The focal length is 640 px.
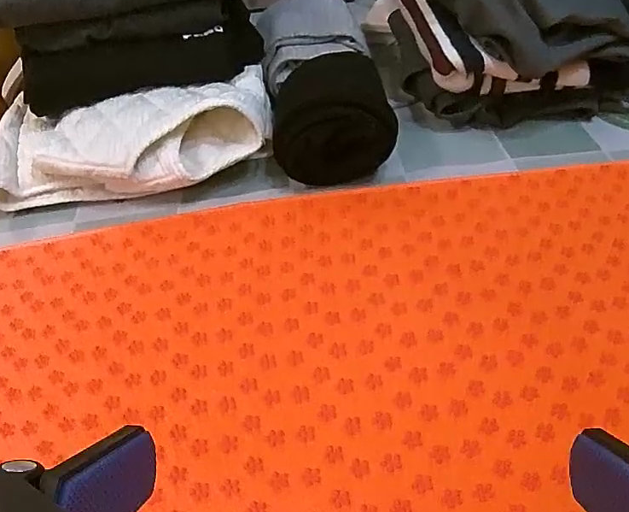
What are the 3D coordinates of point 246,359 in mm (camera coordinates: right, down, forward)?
(-45, 67, 410)

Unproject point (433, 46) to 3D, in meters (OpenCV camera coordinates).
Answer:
(0.108, -0.196, 0.568)

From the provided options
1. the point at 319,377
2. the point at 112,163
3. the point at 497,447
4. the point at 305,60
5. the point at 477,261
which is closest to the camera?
the point at 497,447

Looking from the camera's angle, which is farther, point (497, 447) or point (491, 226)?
point (491, 226)

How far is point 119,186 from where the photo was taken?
545 mm

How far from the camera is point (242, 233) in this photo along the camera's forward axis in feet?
1.668

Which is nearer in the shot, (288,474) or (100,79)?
(288,474)

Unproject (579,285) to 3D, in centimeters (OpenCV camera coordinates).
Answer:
(18.8, 2.0, 42.7)

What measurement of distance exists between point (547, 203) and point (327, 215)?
0.182 meters

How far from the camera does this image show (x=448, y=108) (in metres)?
0.596

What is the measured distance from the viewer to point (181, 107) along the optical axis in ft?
1.771

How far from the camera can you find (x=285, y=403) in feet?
1.249

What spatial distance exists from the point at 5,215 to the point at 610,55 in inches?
23.76

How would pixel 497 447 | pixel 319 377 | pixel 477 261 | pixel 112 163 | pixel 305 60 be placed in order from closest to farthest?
pixel 497 447, pixel 319 377, pixel 477 261, pixel 112 163, pixel 305 60

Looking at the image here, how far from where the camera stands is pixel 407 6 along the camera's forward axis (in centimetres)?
62.5

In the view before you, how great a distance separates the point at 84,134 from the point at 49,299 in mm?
165

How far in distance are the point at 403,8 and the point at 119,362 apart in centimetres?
46.0

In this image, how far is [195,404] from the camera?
385mm

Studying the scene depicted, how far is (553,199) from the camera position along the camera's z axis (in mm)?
503

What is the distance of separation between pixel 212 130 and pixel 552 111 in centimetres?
33.1

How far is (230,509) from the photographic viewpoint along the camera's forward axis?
32.8cm

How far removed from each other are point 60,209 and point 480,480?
440 mm
